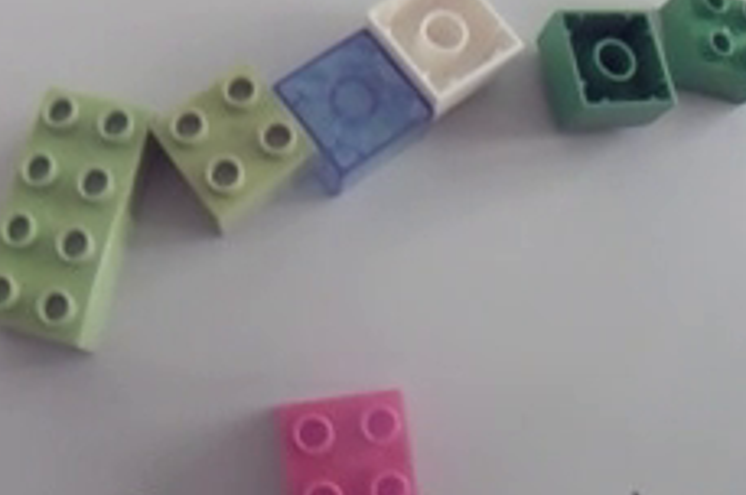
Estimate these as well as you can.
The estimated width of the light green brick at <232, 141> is 0.03 m.
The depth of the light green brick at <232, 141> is 0.18 m.
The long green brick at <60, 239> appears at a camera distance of 0.17 m.
